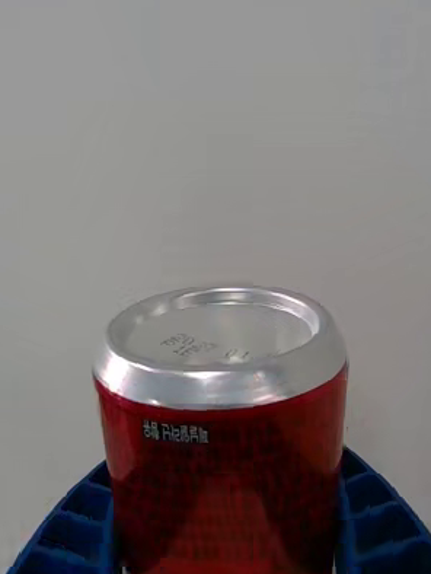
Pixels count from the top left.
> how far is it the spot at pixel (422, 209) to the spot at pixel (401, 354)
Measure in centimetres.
It's about 5.5 centimetres.
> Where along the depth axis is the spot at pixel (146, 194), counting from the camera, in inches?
Close to 9.0 inches.
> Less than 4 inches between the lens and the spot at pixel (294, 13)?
no
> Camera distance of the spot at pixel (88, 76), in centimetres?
Maybe 22.2 centimetres.
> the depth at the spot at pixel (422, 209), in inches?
I'd say 7.0 inches.
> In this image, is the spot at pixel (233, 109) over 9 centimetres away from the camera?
yes
